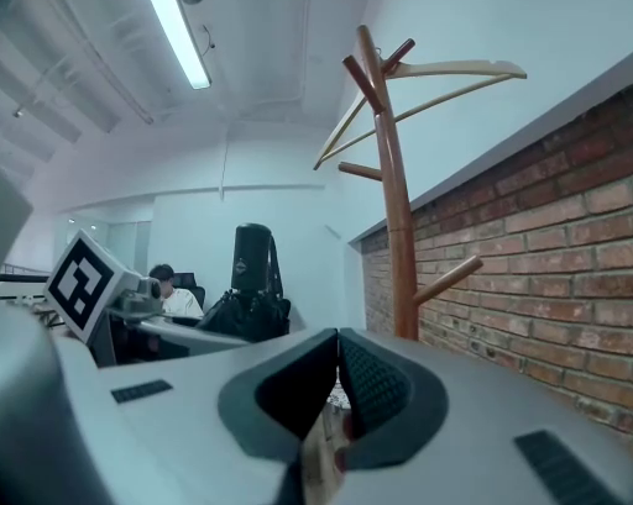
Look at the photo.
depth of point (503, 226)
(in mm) Somewhere near 388 millimetres.
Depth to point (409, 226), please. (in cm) 21.7 centimetres or so.
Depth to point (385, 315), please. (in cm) Approximately 136.5 centimetres.
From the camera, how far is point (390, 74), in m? It's 0.234 metres away.
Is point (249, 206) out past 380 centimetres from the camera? no
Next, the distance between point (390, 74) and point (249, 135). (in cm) Somewhere around 250.4 centimetres.
